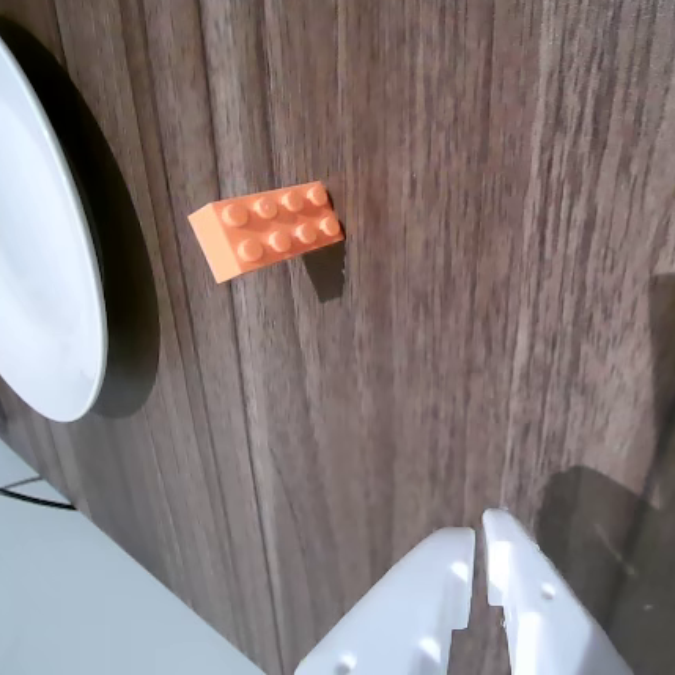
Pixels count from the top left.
Which is further off, the plate or the lego block?
plate

Please check if the lego block's width goes beyond 4 cm.
no

